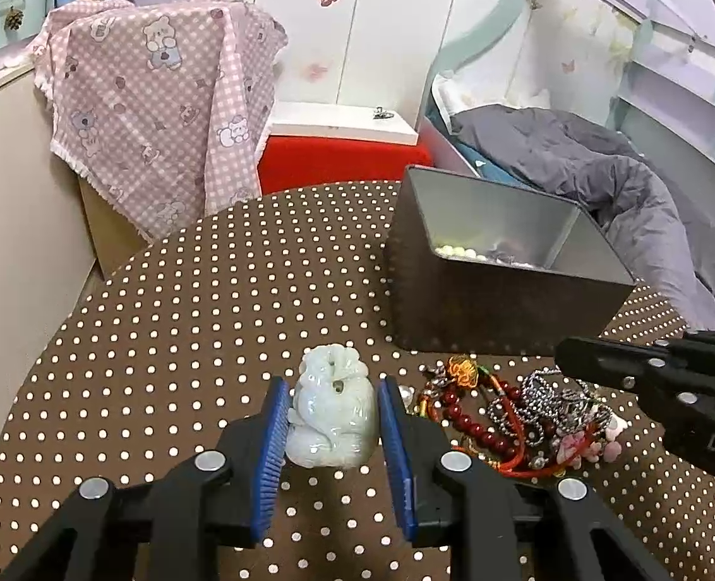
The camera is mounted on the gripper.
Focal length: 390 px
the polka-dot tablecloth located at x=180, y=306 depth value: 8.2 inches
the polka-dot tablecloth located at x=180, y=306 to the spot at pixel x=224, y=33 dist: 29.4 inches
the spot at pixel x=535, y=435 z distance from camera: 7.4 inches
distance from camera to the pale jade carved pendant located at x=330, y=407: 4.5 inches
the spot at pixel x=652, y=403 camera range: 4.1 inches
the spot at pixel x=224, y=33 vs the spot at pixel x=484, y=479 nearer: The spot at pixel x=484, y=479
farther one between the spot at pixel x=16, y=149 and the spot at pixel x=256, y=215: The spot at pixel x=16, y=149
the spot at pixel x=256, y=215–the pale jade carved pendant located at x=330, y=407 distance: 8.1 inches
